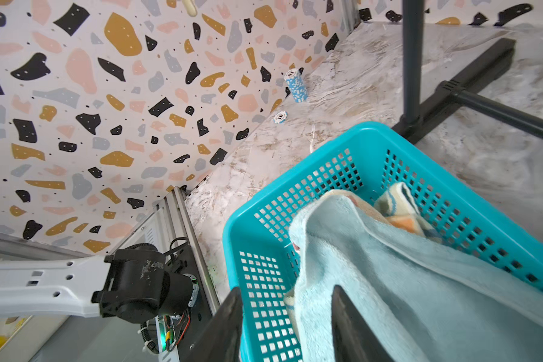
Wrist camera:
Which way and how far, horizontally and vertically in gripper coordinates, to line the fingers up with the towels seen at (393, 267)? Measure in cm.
10cm to the right, then 6cm down.
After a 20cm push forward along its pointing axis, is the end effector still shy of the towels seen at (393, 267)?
No.
